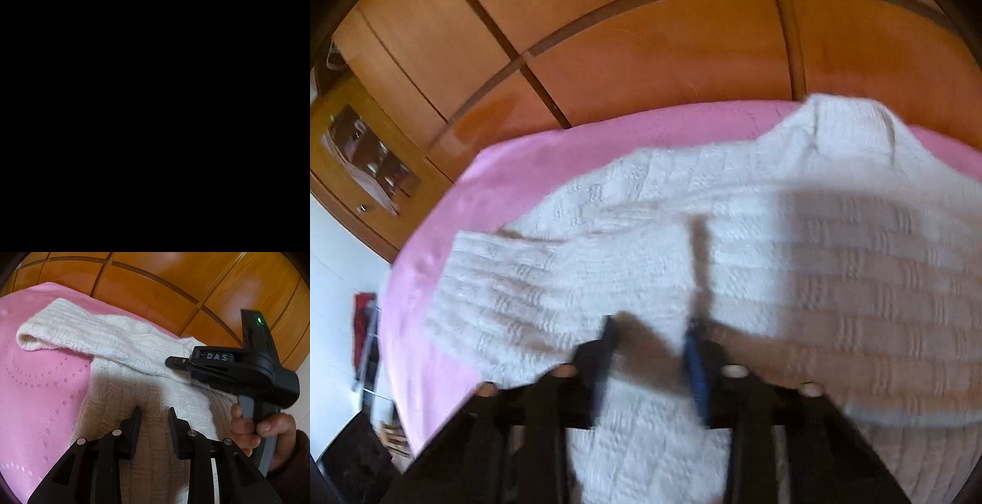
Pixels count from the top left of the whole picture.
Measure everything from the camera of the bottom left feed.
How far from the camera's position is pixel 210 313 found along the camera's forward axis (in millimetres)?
371

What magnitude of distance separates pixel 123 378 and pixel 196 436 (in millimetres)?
96

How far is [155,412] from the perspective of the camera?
12.6 centimetres

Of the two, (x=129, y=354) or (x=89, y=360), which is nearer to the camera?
(x=89, y=360)

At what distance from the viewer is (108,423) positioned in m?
0.09

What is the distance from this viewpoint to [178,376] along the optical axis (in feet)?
0.58

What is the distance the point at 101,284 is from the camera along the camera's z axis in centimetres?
29.3

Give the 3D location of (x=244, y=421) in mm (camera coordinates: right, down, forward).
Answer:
(112, 52, 111)

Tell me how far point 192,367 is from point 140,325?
0.469ft

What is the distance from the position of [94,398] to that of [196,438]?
0.293 ft

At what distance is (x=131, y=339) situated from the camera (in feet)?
0.61

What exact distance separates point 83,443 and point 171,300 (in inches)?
17.60

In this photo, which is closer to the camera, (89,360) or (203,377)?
(89,360)

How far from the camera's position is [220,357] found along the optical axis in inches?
4.40

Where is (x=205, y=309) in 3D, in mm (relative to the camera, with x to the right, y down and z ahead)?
(191, -265, 362)

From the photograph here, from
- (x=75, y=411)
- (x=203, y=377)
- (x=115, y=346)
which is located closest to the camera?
(x=75, y=411)

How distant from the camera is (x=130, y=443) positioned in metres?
0.07
